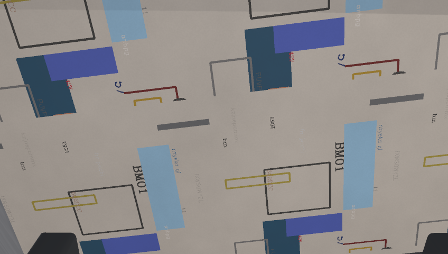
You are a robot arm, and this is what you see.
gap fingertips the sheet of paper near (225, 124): 10.6cm
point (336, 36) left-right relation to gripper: right
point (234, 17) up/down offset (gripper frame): up 5.2cm
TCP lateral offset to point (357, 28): right 6.2cm
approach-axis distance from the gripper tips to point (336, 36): 10.7cm
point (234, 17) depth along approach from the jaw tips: 10.7cm
